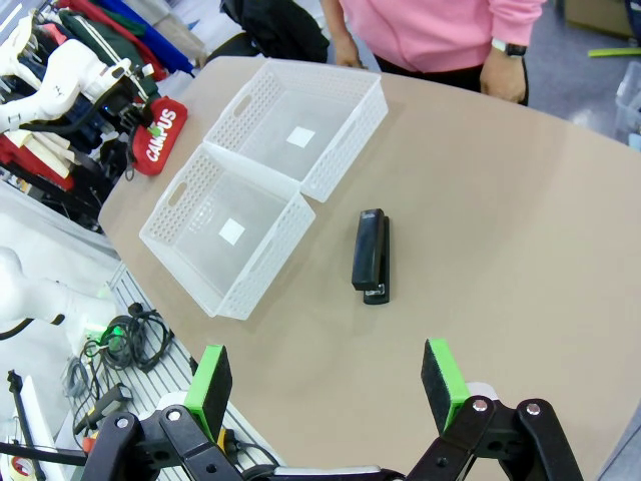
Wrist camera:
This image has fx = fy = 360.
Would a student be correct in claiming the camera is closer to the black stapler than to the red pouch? yes
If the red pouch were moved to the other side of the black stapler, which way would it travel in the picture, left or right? right
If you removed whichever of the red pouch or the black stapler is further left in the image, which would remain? the black stapler
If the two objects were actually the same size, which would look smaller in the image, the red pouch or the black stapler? the red pouch
